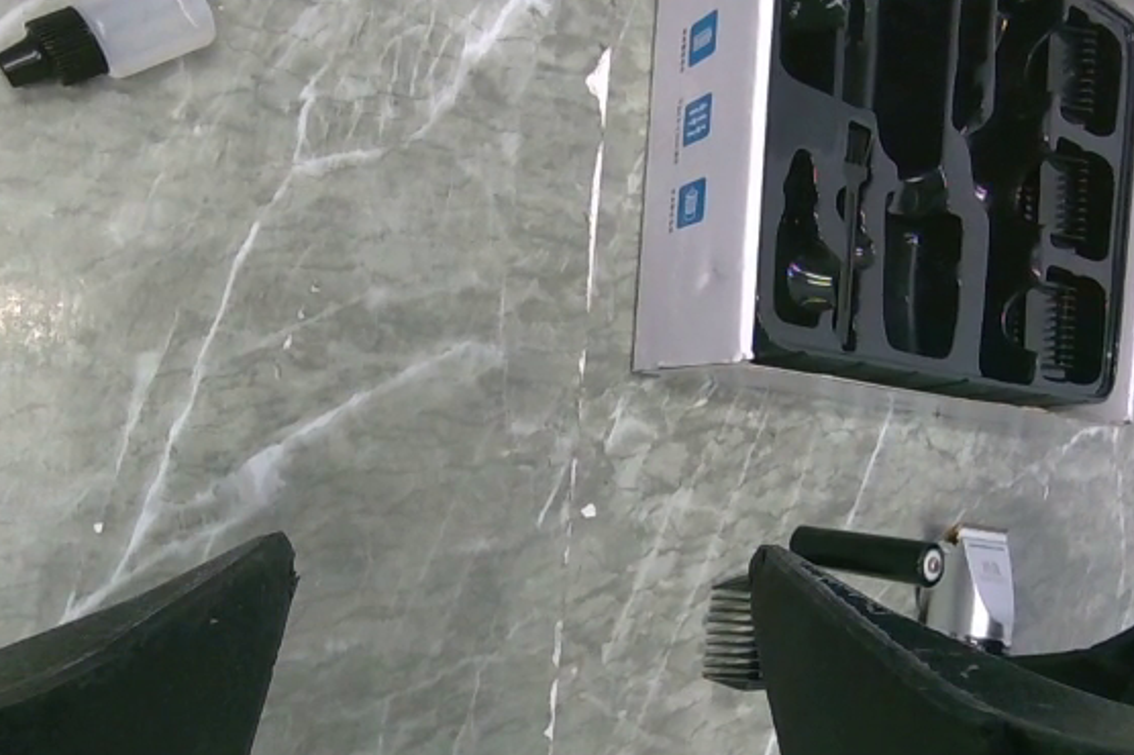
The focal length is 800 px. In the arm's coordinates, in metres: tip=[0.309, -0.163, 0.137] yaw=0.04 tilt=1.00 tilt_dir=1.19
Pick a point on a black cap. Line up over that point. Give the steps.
Black cap: pixel (60, 49)
Where the gripper would land: (323, 516)
Error right in the picture ~ -0.074 m
Error up in the picture ~ 0.121 m
Picture right, in the arm's axes = (cos(yaw), sin(yaw)) = (cos(0.04), sin(0.04)) = (0.999, 0.040)
Picture up, in the arm's axes = (-sin(yaw), cos(yaw)) = (-0.040, 0.999)
Move = error right * picture right + error up * picture up = -0.074 * (0.999, 0.040) + 0.121 * (-0.040, 0.999) = (-0.079, 0.118) m
Target = tip + move = (0.309, -0.163) + (-0.079, 0.118) = (0.230, -0.045) m
Distance to move = sqrt((-0.079)**2 + 0.118**2) = 0.142 m
Lined up before moving (within 0.02 m)? 0.142 >= 0.02, so no
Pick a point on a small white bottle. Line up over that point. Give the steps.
Small white bottle: pixel (147, 19)
Where the gripper would land: (323, 516)
Error right in the picture ~ -0.055 m
Error up in the picture ~ 0.134 m
Picture right, in the arm's axes = (cos(yaw), sin(yaw)) = (cos(0.04), sin(0.04)) = (0.999, 0.040)
Picture up, in the arm's axes = (-sin(yaw), cos(yaw)) = (-0.040, 0.999)
Move = error right * picture right + error up * picture up = -0.055 * (0.999, 0.040) + 0.134 * (-0.040, 0.999) = (-0.060, 0.132) m
Target = tip + move = (0.309, -0.163) + (-0.060, 0.132) = (0.249, -0.031) m
Distance to move = sqrt((-0.060)**2 + 0.132**2) = 0.145 m
Lined up before moving (within 0.02 m)? 0.145 >= 0.02, so no
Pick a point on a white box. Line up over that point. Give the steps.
White box: pixel (696, 325)
Where the gripper would land: (323, 516)
Error right in the picture ~ 0.116 m
Error up in the picture ~ 0.066 m
Picture right, in the arm's axes = (cos(yaw), sin(yaw)) = (cos(0.04), sin(0.04)) = (0.999, 0.040)
Picture up, in the arm's axes = (-sin(yaw), cos(yaw)) = (-0.040, 0.999)
Move = error right * picture right + error up * picture up = 0.116 * (0.999, 0.040) + 0.066 * (-0.040, 0.999) = (0.113, 0.071) m
Target = tip + move = (0.309, -0.163) + (0.113, 0.071) = (0.422, -0.092) m
Distance to move = sqrt(0.113**2 + 0.071**2) = 0.133 m
Lined up before moving (within 0.02 m)? 0.133 >= 0.02, so no
